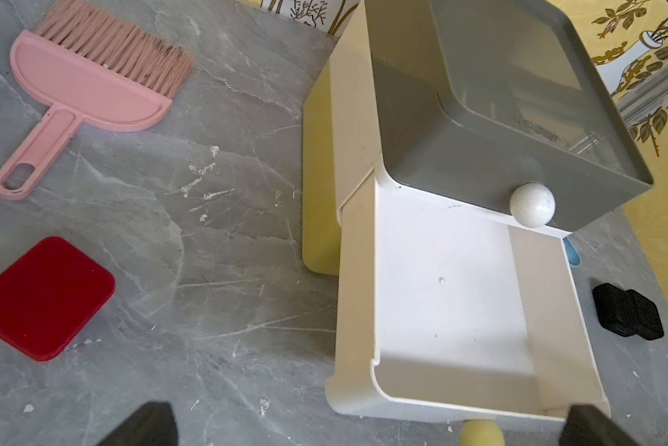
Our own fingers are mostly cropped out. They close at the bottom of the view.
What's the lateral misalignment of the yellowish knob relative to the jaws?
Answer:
right 7.5 centimetres
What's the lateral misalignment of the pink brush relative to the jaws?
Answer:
left 23.6 centimetres
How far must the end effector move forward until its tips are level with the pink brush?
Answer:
30.3 centimetres
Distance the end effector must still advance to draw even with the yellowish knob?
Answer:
10.0 centimetres
